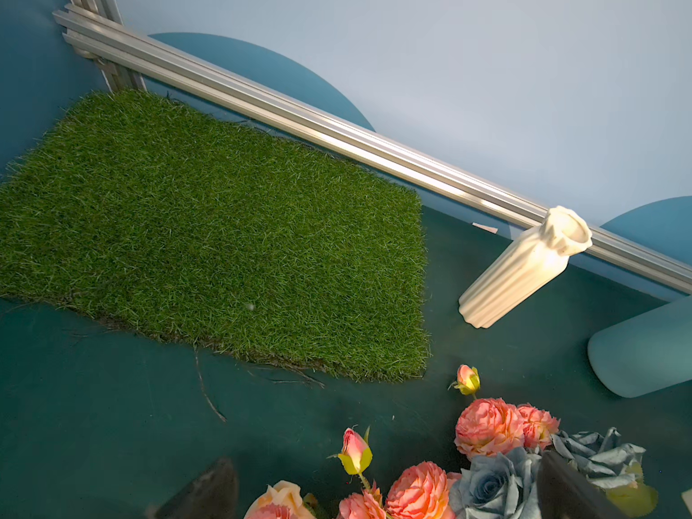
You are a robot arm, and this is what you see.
Q1. To put the pink bloom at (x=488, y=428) at the image centre by sliding the object itself, should it move left or right?
A1. left

Q2. Suppose the white ribbed vase is slid to the right in the camera's view while the gripper stays still. Relative to the gripper, is the white ribbed vase moving away from it or toward it?
A2. away from it

